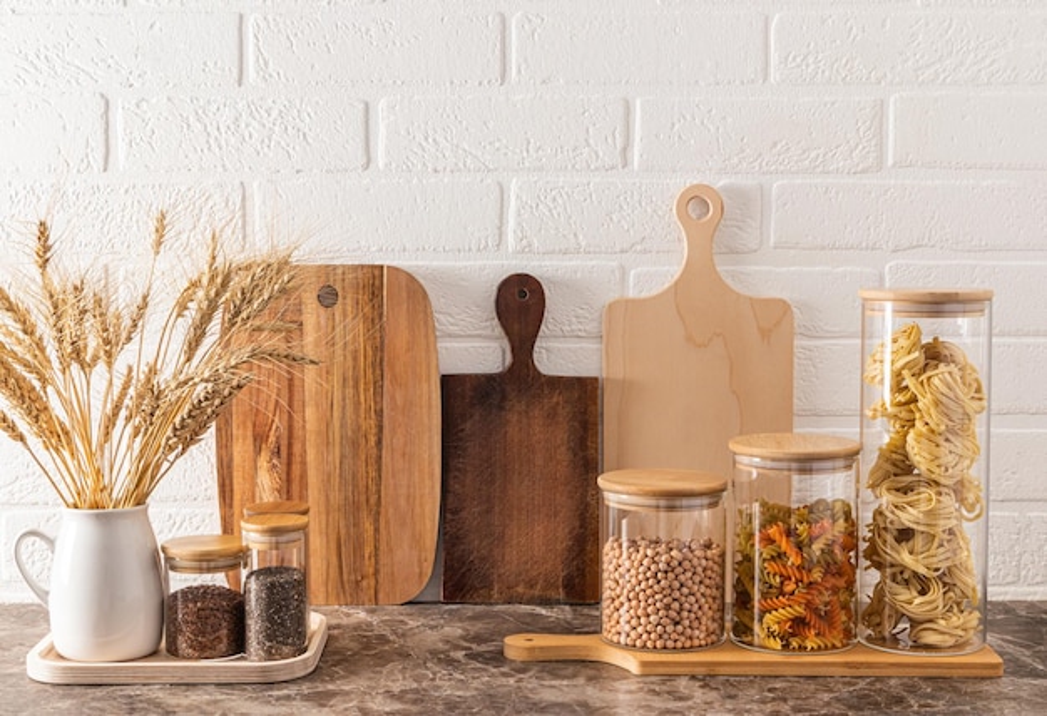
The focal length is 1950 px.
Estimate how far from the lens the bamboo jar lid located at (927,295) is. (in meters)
1.50
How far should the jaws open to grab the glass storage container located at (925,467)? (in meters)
0.09
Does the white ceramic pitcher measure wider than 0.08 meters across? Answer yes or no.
Yes.
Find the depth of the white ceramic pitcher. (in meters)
1.47
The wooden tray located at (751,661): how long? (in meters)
0.38
